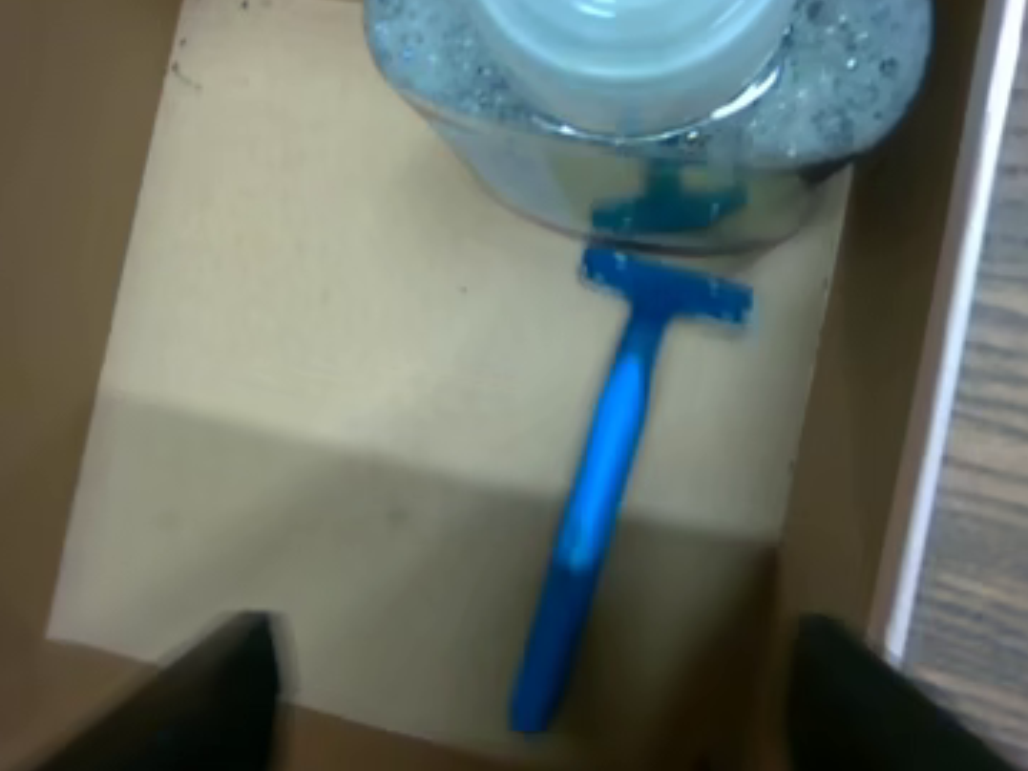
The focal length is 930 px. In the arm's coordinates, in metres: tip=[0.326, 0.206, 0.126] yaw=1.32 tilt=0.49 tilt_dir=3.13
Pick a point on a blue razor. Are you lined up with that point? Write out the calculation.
Blue razor: at (605, 488)
Spot straight below the gripper: (583, 502)
Offset right in the image: about 0.005 m
Offset up in the image: about 0.003 m
Image right, in the arm's axes = (cos(yaw), sin(yaw)) = (cos(1.32), sin(1.32)) = (0.248, 0.969)
Image up, in the arm's axes = (-sin(yaw), cos(yaw)) = (-0.969, 0.248)
Move = offset right * image right + offset up * image up = 0.005 * (0.248, 0.969) + 0.003 * (-0.969, 0.248) = (-0.002, 0.006) m
Target = tip + move = (0.326, 0.206) + (-0.002, 0.006) = (0.324, 0.212) m
Length of the move = sqrt((-0.002)^2 + 0.006^2) = 0.006 m
Lined up (within 0.02 m)? 0.006 < 0.02, so yes
